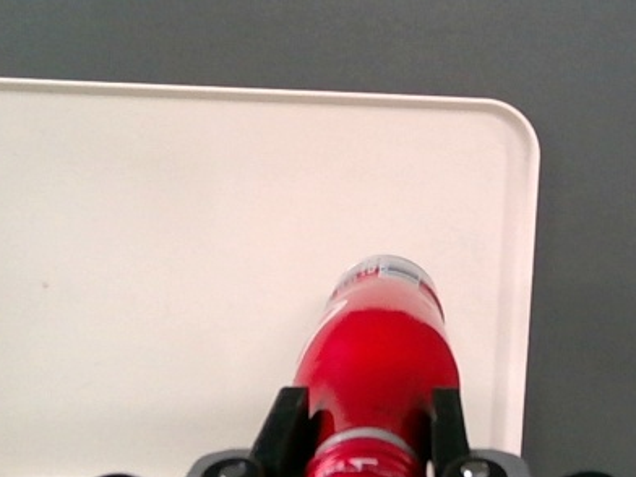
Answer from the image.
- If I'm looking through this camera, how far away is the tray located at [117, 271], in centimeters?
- approx. 40.4cm
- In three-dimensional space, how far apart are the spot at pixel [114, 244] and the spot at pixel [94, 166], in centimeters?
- approx. 4.9cm
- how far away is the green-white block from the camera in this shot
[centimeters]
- no green-white block in this image
